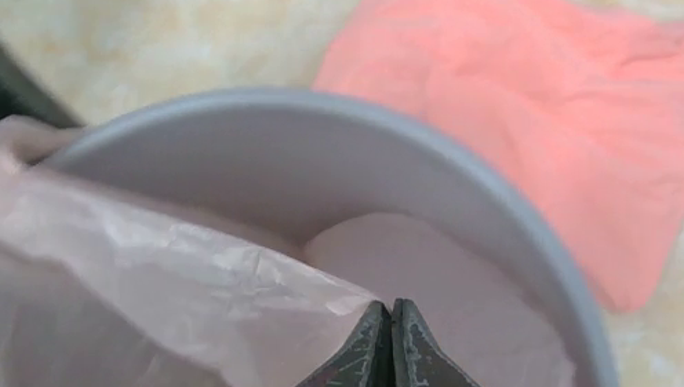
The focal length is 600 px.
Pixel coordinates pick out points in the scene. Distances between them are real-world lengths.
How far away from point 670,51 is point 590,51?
70 mm

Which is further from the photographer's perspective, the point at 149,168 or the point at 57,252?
the point at 149,168

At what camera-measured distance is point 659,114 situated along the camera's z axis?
463mm

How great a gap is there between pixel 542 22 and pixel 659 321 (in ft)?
0.86

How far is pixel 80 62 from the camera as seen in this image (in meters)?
0.54

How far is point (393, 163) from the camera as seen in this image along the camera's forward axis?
0.24m

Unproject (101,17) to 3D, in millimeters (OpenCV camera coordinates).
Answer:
(-205, -151, 548)

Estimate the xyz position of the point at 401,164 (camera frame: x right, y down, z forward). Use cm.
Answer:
(2.4, -1.1, 23.5)

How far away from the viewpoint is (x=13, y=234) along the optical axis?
0.684 ft

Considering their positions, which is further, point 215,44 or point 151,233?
point 215,44

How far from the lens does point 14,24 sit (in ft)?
1.81

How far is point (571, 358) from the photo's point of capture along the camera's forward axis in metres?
0.21

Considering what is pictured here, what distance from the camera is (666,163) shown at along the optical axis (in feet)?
1.49

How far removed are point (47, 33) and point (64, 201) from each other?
40.1 centimetres

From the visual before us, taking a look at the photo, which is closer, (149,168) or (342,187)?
(149,168)

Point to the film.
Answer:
[99,273]

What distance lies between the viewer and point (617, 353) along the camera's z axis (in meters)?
0.44

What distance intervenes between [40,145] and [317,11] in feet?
1.12
